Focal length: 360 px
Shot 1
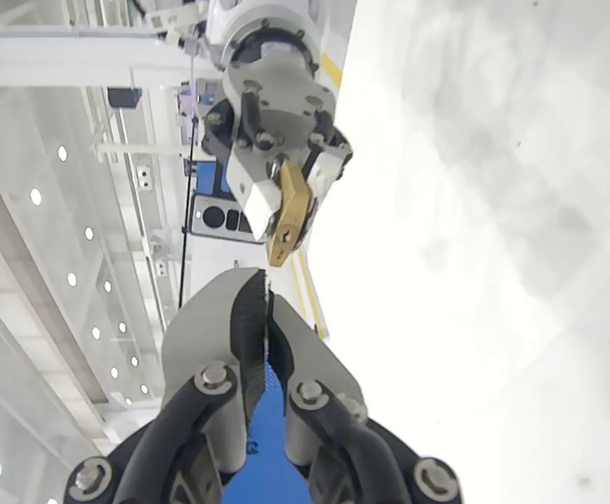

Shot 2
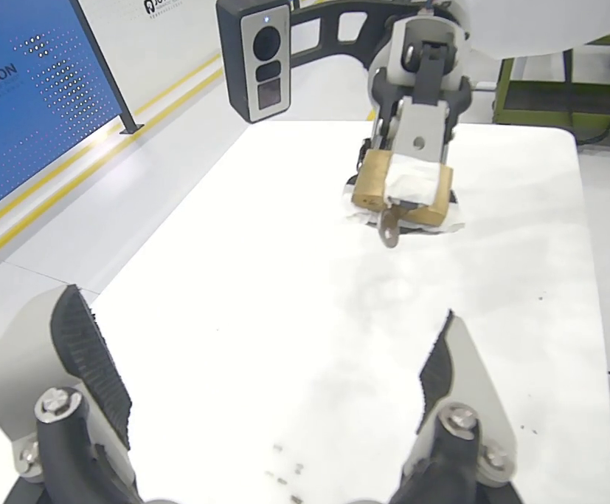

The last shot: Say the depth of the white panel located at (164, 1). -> I'd estimate 258.7 centimetres.
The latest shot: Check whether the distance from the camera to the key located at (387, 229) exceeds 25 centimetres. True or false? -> false
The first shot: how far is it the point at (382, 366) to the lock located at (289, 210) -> 37.2 centimetres or so.
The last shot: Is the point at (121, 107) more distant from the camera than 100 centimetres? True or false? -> true
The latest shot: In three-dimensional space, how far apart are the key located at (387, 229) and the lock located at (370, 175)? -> Straight line: 2.8 centimetres.
